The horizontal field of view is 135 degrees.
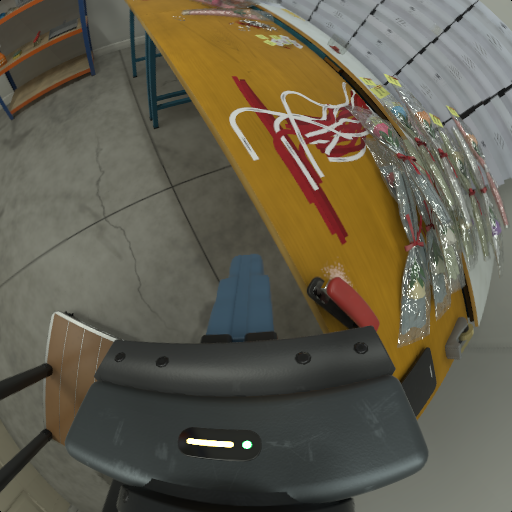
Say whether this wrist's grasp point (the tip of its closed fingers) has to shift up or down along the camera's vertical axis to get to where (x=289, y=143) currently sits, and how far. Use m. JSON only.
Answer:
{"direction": "up", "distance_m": 0.240}

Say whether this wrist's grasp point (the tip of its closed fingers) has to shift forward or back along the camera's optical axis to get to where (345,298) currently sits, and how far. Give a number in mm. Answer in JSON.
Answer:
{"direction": "forward", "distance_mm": 138}

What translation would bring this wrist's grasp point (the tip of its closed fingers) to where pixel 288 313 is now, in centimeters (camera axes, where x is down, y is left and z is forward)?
(29.3, -17.7, 96.4)

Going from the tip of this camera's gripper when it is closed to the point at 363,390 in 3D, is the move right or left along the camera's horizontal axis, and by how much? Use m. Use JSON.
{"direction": "right", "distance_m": 0.031}

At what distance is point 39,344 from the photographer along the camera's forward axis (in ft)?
2.20

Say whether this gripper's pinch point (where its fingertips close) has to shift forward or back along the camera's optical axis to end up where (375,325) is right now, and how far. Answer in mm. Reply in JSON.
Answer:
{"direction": "forward", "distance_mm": 163}

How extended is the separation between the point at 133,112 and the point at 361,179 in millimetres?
1480

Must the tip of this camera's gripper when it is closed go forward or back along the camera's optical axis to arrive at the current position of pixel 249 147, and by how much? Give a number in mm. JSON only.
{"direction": "forward", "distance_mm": 214}

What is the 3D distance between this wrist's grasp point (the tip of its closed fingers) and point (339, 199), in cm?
32.9

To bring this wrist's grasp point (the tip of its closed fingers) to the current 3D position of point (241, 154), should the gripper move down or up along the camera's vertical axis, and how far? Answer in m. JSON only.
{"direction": "up", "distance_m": 0.192}

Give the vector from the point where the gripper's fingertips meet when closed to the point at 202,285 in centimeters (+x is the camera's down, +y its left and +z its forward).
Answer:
(13.0, 25.2, 86.6)

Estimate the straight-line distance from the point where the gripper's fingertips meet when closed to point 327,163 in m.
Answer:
0.37

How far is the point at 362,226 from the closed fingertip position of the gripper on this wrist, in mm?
348

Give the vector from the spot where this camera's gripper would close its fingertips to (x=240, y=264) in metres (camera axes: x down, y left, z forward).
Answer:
(-0.006, 0.005, -0.019)

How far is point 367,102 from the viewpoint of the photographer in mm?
589

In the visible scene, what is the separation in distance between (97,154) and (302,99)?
120.7 cm

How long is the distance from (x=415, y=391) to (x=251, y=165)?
631 millimetres

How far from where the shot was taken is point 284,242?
346mm

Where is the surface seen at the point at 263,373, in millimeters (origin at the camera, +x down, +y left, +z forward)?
(32, -2, 53)

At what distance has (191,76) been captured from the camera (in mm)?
373
